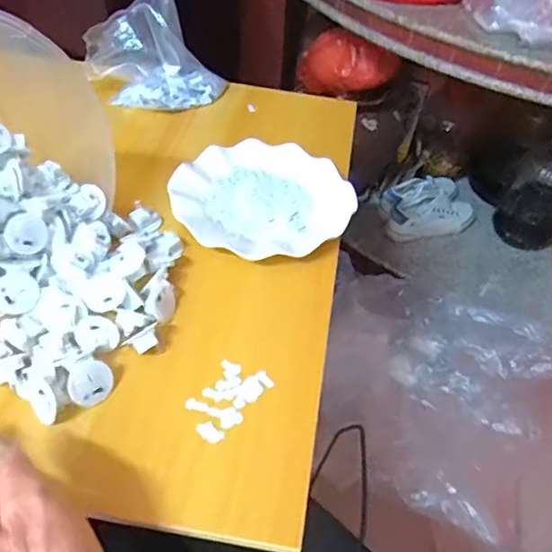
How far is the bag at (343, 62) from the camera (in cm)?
111.5
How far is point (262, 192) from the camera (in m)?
0.533
